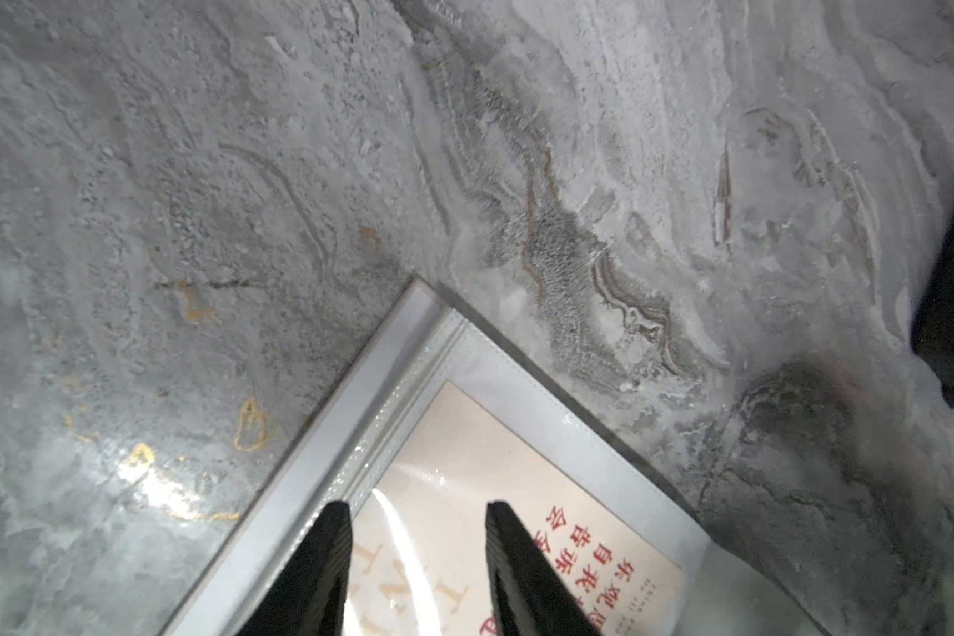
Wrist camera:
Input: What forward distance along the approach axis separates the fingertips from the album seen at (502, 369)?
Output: Around 5.8 centimetres to go.
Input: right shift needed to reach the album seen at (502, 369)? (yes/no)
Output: yes
